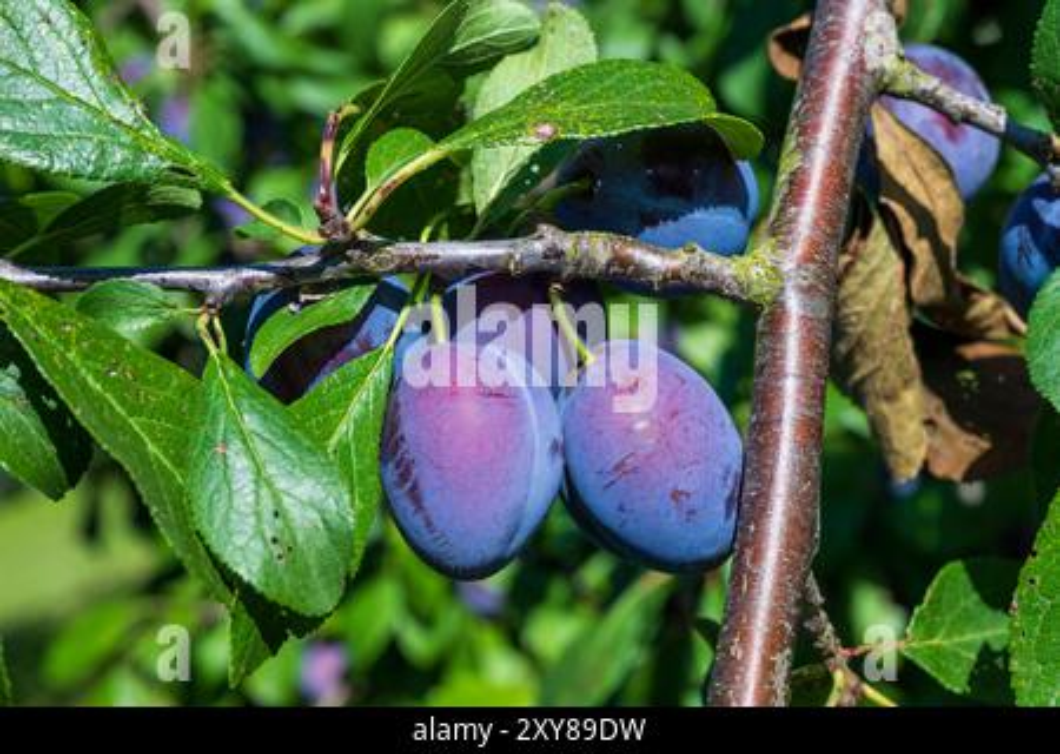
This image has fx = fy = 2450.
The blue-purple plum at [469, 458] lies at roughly 46.8 cm from the camera.
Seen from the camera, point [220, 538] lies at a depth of 42.6 cm.
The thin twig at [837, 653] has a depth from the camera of 48.6 cm.
